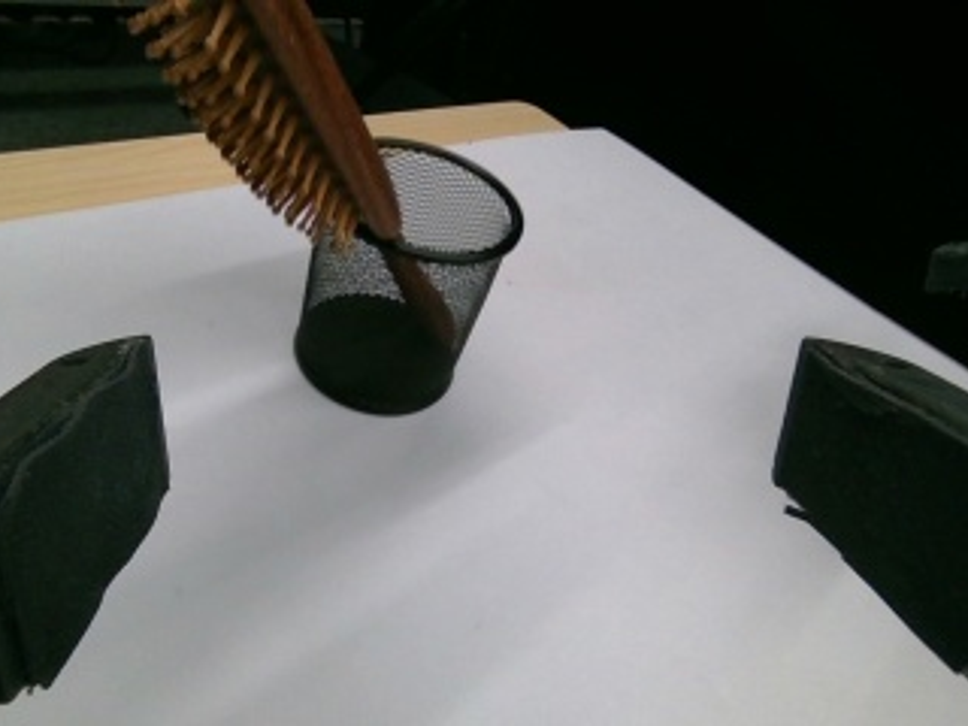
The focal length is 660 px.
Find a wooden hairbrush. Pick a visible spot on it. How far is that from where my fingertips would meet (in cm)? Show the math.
Where the fingertips would meet: pixel (488, 374), depth ≈ 11.2 cm
Wooden hairbrush: pixel (240, 49), depth ≈ 17.2 cm
Forward = object depth - fingertip depth = 17.2 - 11.2 = 6.0 cm
Right of the fingertips ≈ -6.0 cm
Down from the fingertips ≈ -8.4 cm
Straight-line distance = √(forward² + right² + down²) = √(6.0² + (-6.0)² + (-8.4)²) = 11.9 cm
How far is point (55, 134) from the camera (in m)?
1.49
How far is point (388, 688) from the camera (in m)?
0.23
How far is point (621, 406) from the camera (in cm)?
36.8
